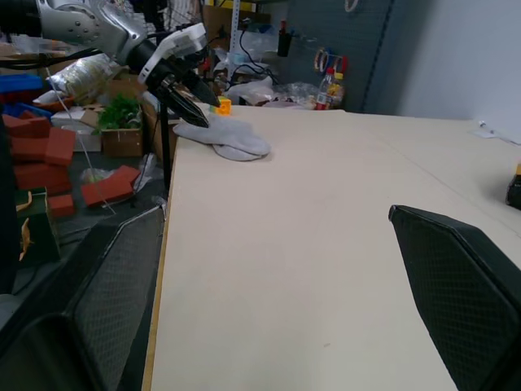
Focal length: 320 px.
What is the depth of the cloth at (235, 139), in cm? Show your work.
Real size ≈ 14.8 cm
Opposite edges: (178, 125), (270, 149)
Size in pixels = √((270 - 178)² + (149 - 125)²) = 95 px
Depth = focal length · real size / size in pixels = 320 · 14.8 / 95 = 49.9 cm
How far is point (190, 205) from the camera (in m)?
0.344
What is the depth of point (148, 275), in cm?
8.6
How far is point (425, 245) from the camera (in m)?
0.083
